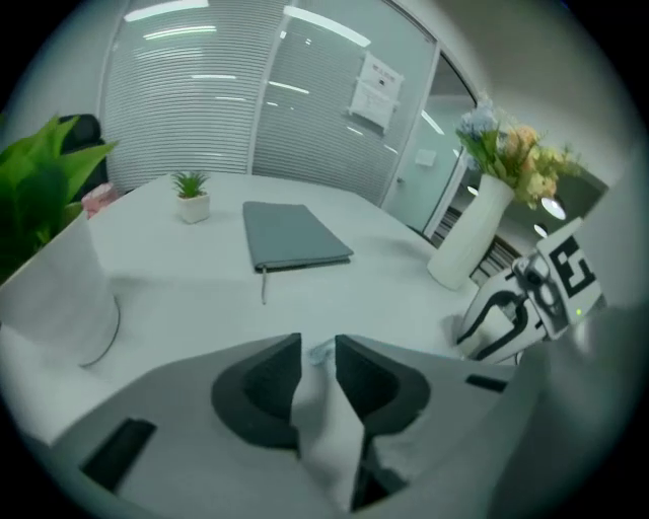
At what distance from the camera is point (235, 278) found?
0.16 meters

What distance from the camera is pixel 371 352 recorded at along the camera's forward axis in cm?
7.5

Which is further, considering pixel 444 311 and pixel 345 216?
pixel 345 216

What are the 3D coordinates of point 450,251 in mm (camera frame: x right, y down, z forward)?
(264, -15, 264)

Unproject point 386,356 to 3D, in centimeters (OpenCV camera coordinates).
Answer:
(3.2, 5.0, 6.7)

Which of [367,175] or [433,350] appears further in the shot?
[367,175]

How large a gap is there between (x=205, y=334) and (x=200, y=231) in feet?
0.57

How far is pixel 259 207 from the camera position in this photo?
0.29m

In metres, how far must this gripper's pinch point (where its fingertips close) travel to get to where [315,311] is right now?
0.05

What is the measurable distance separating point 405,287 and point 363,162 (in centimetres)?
111.6

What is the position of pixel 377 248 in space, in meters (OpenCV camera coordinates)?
(0.119, -0.022, 0.324)

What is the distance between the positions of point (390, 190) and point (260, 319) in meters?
1.45

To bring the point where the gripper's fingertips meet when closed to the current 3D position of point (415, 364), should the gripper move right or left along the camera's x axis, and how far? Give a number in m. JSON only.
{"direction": "right", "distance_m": 0.033}

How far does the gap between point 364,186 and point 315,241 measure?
1132 millimetres

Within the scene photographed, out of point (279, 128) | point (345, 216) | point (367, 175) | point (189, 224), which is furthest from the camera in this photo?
point (367, 175)

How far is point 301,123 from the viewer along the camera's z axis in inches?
28.69

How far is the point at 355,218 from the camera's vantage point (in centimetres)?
45.6

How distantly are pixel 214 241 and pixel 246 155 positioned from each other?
2.787 feet

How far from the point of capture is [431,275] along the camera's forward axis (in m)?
0.30

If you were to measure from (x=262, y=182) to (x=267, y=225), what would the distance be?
1.314 feet

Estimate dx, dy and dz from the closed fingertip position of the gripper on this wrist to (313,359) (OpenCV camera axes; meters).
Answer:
(-0.016, 0.029, 0.002)

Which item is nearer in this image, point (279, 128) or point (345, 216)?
point (345, 216)

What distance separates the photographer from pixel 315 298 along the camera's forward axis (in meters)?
0.17

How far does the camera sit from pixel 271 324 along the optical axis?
0.13 meters

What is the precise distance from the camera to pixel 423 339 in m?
0.16

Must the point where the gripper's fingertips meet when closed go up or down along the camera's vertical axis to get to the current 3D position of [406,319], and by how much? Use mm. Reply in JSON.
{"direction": "down", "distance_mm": 26}

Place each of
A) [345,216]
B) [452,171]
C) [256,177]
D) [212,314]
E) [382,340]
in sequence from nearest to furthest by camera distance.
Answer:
[212,314]
[382,340]
[345,216]
[256,177]
[452,171]
